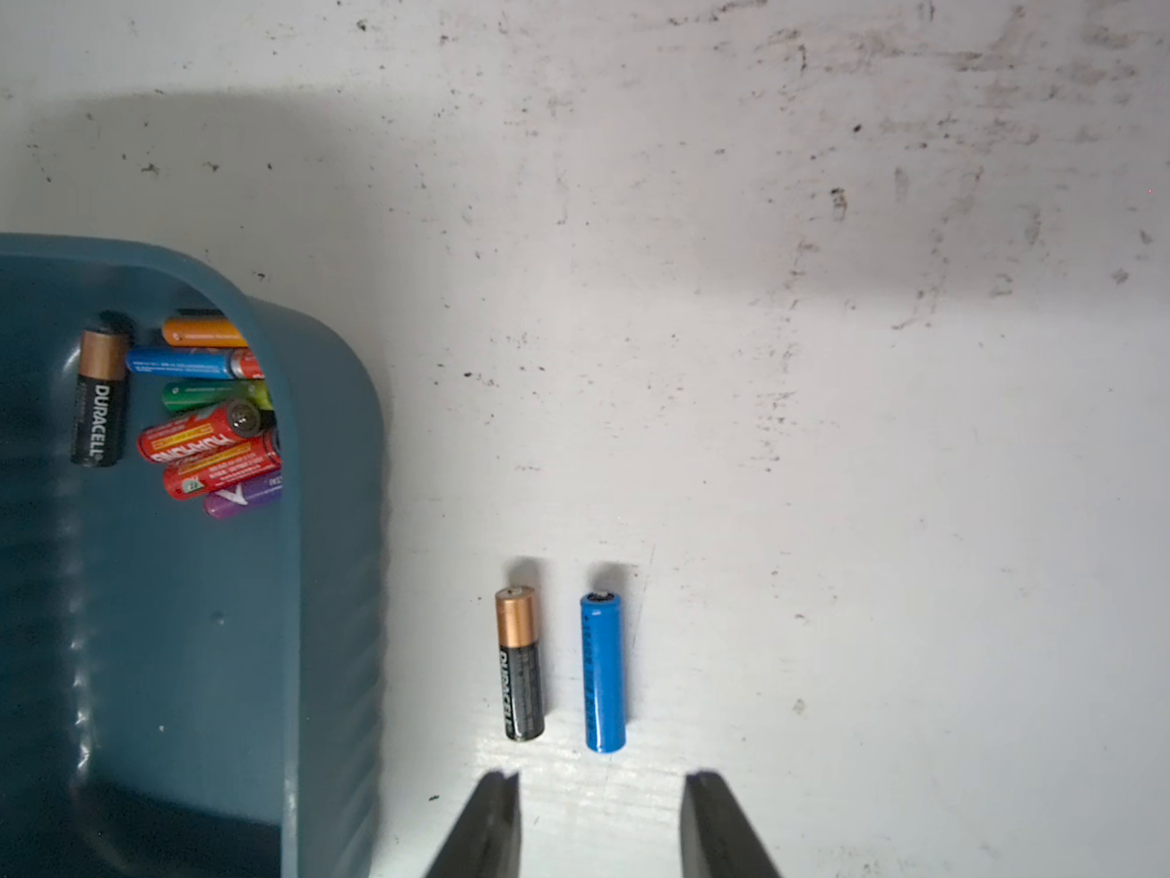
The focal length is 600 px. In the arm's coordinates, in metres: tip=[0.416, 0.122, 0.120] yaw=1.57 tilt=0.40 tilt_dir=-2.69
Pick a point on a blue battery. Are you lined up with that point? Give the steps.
Blue battery: pixel (601, 673)
Spot straight below the gripper: (646, 590)
Gap right in the image ≈ -0.013 m
Gap up in the image ≈ -0.023 m
Image right, in the arm's axes = (cos(yaw), sin(yaw)) = (cos(1.57), sin(1.57)) = (0.001, 1.000)
Image up, in the arm's axes = (-sin(yaw), cos(yaw)) = (-1.000, 0.001)
Move = gap right × image right + gap up × image up = -0.013 × (0.001, 1.000) + (-0.023) × (-1.000, 0.001) = (0.023, -0.013) m
Goal = tip + move = (0.416, 0.122) + (0.023, -0.013) = (0.439, 0.109) m
Length of the move = √(0.023² + (-0.013)²) = 0.026 m
Lined up (within 0.02 m)? 0.026 ≥ 0.02, so no
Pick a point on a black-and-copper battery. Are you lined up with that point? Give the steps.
Black-and-copper battery: pixel (518, 663)
Spot straight below the gripper: (646, 590)
Gap right in the image ≈ -0.041 m
Gap up in the image ≈ -0.023 m
Image right, in the arm's axes = (cos(yaw), sin(yaw)) = (cos(1.57), sin(1.57)) = (0.001, 1.000)
Image up, in the arm's axes = (-sin(yaw), cos(yaw)) = (-1.000, 0.001)
Move = gap right × image right + gap up × image up = -0.041 × (0.001, 1.000) + (-0.023) × (-1.000, 0.001) = (0.023, -0.041) m
Goal = tip + move = (0.416, 0.122) + (0.023, -0.041) = (0.439, 0.081) m
Length of the move = √(0.023² + (-0.041)²) = 0.047 m
Lined up (within 0.02 m)? 0.047 ≥ 0.02, so no
